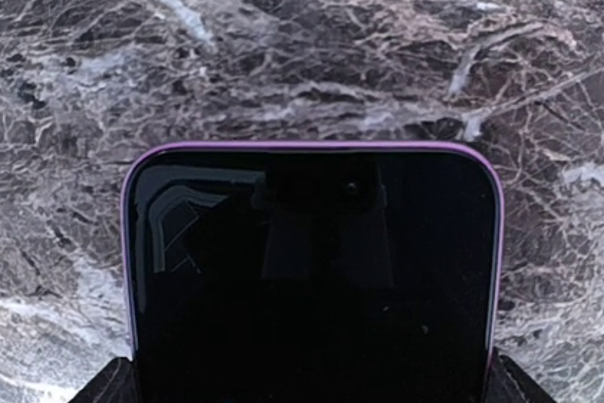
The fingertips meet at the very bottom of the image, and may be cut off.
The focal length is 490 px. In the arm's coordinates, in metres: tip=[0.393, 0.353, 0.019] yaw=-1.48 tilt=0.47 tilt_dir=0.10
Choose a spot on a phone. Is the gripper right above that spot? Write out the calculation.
Phone: pixel (313, 280)
Where the gripper would land: (309, 388)
Gap right in the image ≈ 0.000 m
Gap up in the image ≈ 0.026 m
Image right, in the arm's axes = (cos(yaw), sin(yaw)) = (cos(-1.48), sin(-1.48)) = (0.091, -0.996)
Image up, in the arm's axes = (-sin(yaw), cos(yaw)) = (0.996, 0.091)
Move = gap right * image right + gap up * image up = 0.000 * (0.091, -0.996) + 0.026 * (0.996, 0.091) = (0.026, 0.002) m
New position = tip + move = (0.393, 0.353) + (0.026, 0.002) = (0.419, 0.355) m
Distance to move = sqrt(0.026^2 + 0.002^2) = 0.026 m
Lined up (within 0.02 m)? 0.026 >= 0.02, so no
